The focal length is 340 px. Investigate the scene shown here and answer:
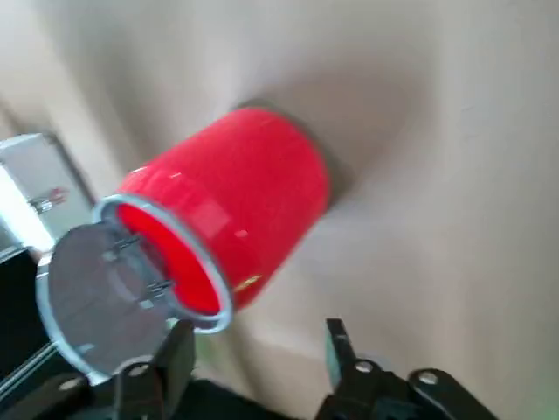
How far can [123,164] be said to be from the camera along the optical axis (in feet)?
2.081

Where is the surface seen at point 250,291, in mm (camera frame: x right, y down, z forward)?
(-28, 73, 309)

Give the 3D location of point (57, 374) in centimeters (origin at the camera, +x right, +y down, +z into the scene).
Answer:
(-85.9, 62.8, 129.0)

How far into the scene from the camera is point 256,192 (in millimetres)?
303

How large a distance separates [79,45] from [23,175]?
1.025ft

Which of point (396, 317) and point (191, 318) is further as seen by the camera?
point (396, 317)

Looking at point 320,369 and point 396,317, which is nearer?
point 396,317

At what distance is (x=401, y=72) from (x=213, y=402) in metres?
1.016

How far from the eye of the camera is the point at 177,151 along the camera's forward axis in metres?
0.317

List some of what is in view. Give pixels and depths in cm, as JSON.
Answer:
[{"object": "trash can", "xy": [253, 188], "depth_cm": 30.3}]

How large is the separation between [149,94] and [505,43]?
44.0cm

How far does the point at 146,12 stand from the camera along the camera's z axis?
421 millimetres

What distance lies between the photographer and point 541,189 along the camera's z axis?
305mm

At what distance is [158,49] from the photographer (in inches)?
17.43

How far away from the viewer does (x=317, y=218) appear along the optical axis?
1.337 feet

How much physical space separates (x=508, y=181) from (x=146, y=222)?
35.0 centimetres

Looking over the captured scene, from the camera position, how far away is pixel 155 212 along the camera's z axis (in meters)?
0.262

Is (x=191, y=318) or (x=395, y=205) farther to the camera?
(x=395, y=205)
